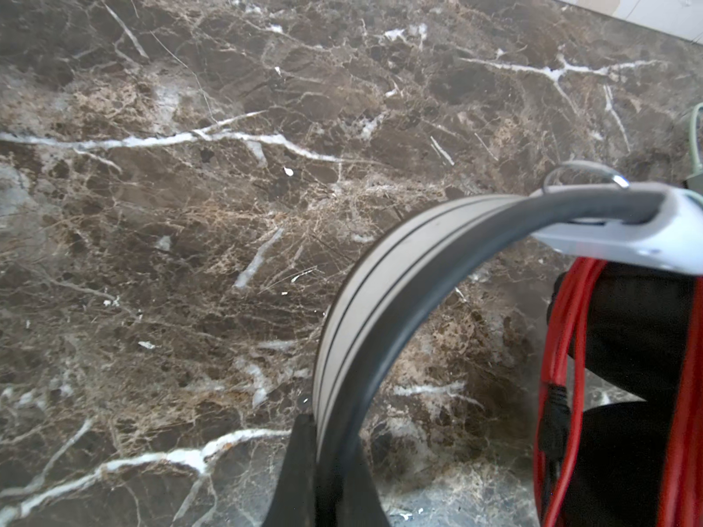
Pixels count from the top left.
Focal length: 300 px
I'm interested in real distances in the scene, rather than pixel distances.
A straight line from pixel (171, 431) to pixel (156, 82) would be 18.6 centimetres long.
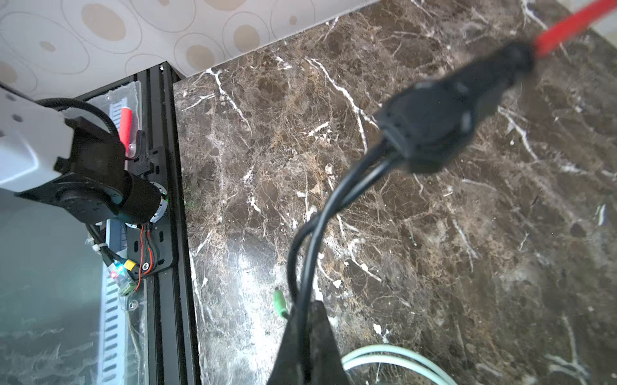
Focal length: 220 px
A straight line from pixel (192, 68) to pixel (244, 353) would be 54.2 centimetres long.
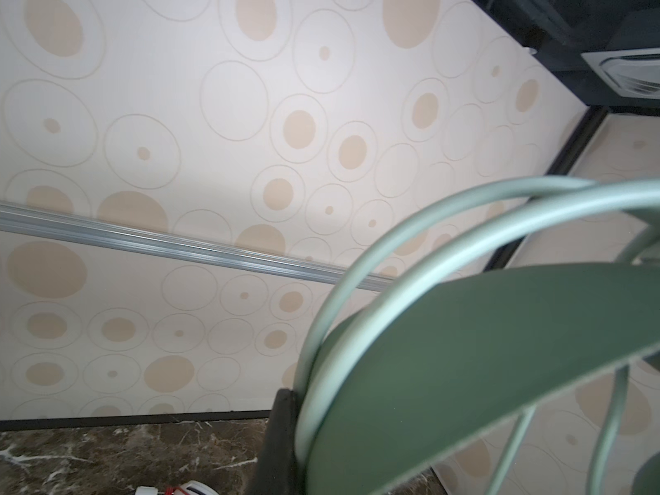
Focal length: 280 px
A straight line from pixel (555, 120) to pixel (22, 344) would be 118.8 centimetres long.
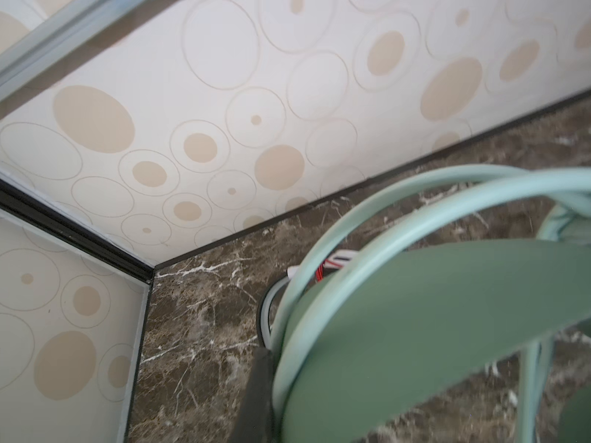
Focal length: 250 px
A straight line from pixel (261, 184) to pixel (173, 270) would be 29.9 centimetres long.
